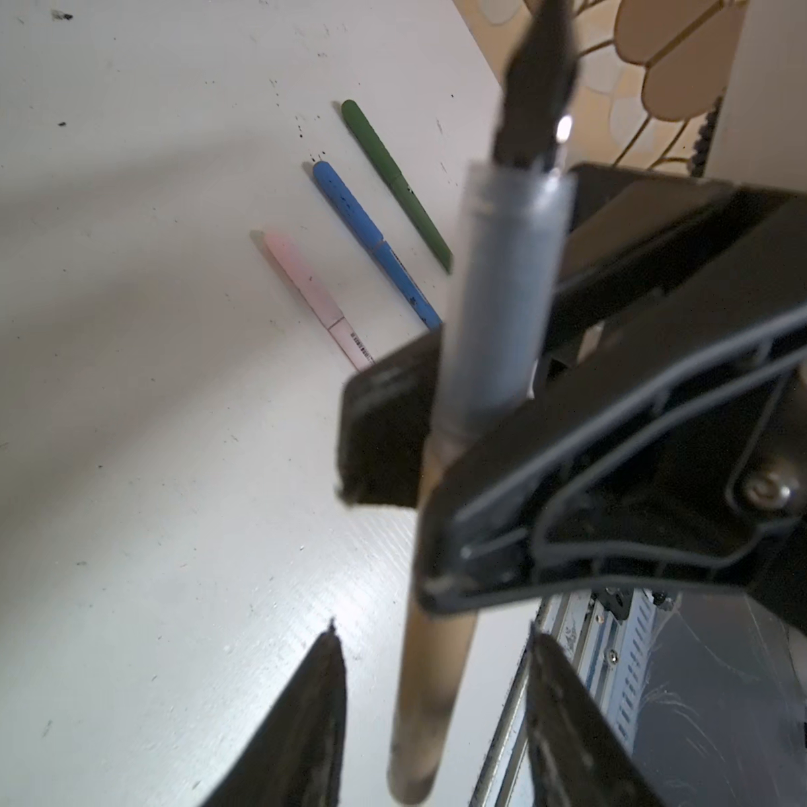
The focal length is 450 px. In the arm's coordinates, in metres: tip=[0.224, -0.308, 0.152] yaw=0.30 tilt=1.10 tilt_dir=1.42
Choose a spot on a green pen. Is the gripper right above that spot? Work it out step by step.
Green pen: at (352, 113)
Where the gripper would land: (219, 655)
Gap right in the picture: about 0.020 m
Gap up in the picture: about 0.324 m
Picture right, in the arm's axes = (cos(yaw), sin(yaw)) = (cos(0.30), sin(0.30)) = (0.955, 0.296)
Picture up, in the arm's axes = (-sin(yaw), cos(yaw)) = (-0.296, 0.955)
Move = gap right * picture right + gap up * picture up = 0.020 * (0.955, 0.296) + 0.324 * (-0.296, 0.955) = (-0.077, 0.315) m
New position = tip + move = (0.224, -0.308) + (-0.077, 0.315) = (0.147, 0.007) m
Length of the move = sqrt((-0.077)^2 + 0.315^2) = 0.324 m
Lined up (within 0.02 m)? 0.324 >= 0.02, so no
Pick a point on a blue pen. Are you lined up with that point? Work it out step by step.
Blue pen: at (333, 189)
Where the gripper would land: (219, 655)
Gap right in the picture: about 0.015 m
Gap up in the picture: about 0.251 m
Picture right, in the arm's axes = (cos(yaw), sin(yaw)) = (cos(0.30), sin(0.30)) = (0.955, 0.296)
Picture up, in the arm's axes = (-sin(yaw), cos(yaw)) = (-0.296, 0.955)
Move = gap right * picture right + gap up * picture up = 0.015 * (0.955, 0.296) + 0.251 * (-0.296, 0.955) = (-0.060, 0.244) m
New position = tip + move = (0.224, -0.308) + (-0.060, 0.244) = (0.164, -0.064) m
Length of the move = sqrt((-0.060)^2 + 0.244^2) = 0.251 m
Lined up (within 0.02 m)? 0.251 >= 0.02, so no
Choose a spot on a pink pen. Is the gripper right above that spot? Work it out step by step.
Pink pen: at (280, 245)
Where the gripper would land: (219, 655)
Gap right in the picture: about -0.009 m (as if seen from straight overhead; perspective puts the point's pixel right of the landing spot)
Gap up in the picture: about 0.198 m
Picture right, in the arm's axes = (cos(yaw), sin(yaw)) = (cos(0.30), sin(0.30)) = (0.955, 0.296)
Picture up, in the arm's axes = (-sin(yaw), cos(yaw)) = (-0.296, 0.955)
Move = gap right * picture right + gap up * picture up = -0.009 * (0.955, 0.296) + 0.198 * (-0.296, 0.955) = (-0.067, 0.186) m
New position = tip + move = (0.224, -0.308) + (-0.067, 0.186) = (0.157, -0.122) m
Length of the move = sqrt((-0.067)^2 + 0.186^2) = 0.198 m
Lined up (within 0.02 m)? 0.198 >= 0.02, so no
